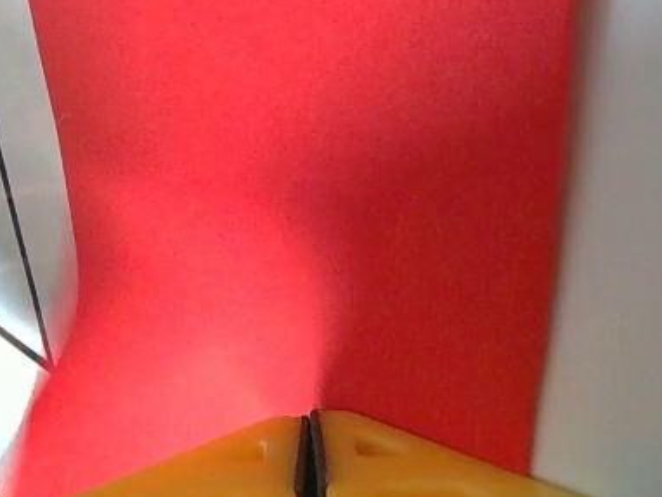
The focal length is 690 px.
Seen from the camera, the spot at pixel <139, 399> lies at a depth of 5 inches.
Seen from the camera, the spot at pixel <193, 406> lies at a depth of 5 inches.
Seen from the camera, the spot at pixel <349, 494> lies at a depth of 3 inches.
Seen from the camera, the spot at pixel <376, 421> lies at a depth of 3 inches.
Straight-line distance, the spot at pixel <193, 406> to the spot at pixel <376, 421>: 2 inches.
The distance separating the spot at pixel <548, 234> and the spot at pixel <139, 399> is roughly 4 inches.
